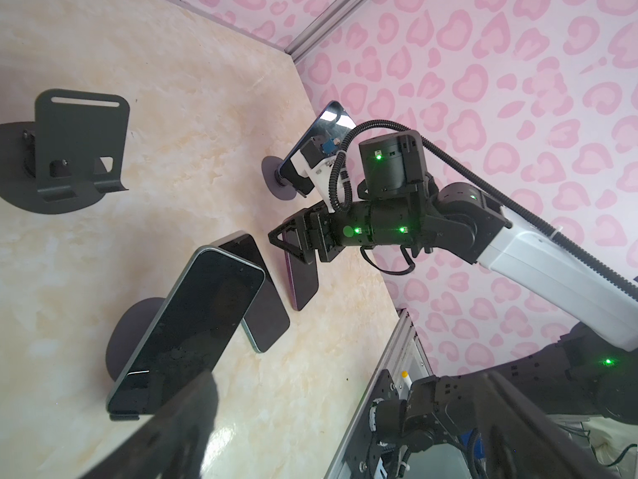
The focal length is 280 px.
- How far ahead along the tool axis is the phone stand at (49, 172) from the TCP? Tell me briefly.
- Around 14.9 cm forward.
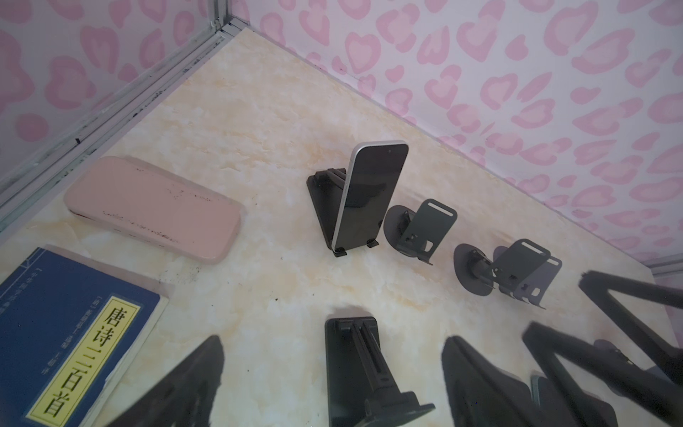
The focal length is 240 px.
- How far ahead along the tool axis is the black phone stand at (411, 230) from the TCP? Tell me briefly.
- Around 23.5 cm forward.
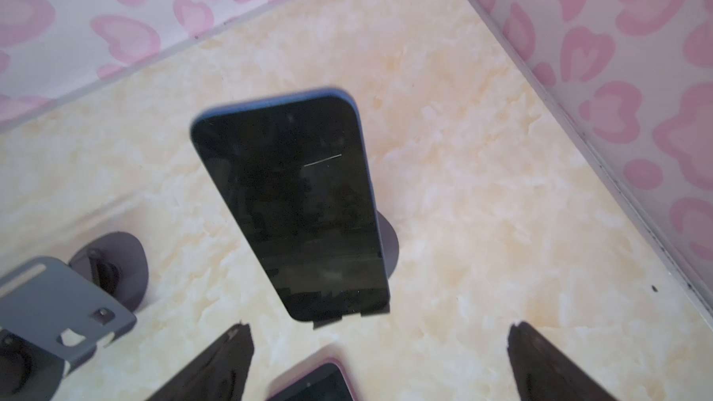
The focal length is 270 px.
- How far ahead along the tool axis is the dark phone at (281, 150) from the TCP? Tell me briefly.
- Around 5.0 cm forward.
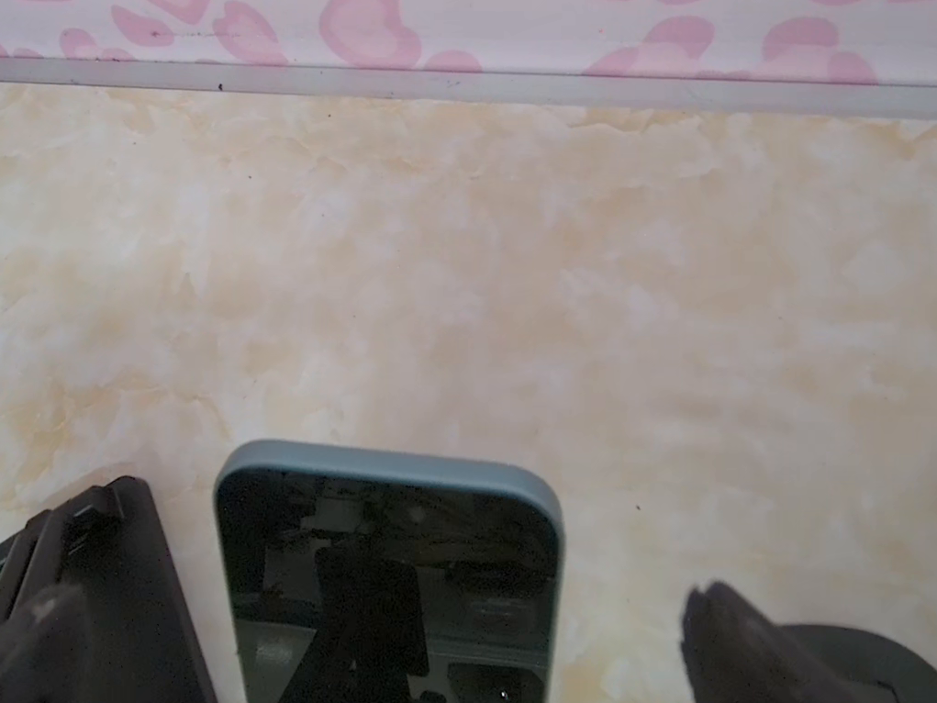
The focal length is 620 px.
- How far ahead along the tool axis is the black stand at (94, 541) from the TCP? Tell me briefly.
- Around 12.2 cm forward.
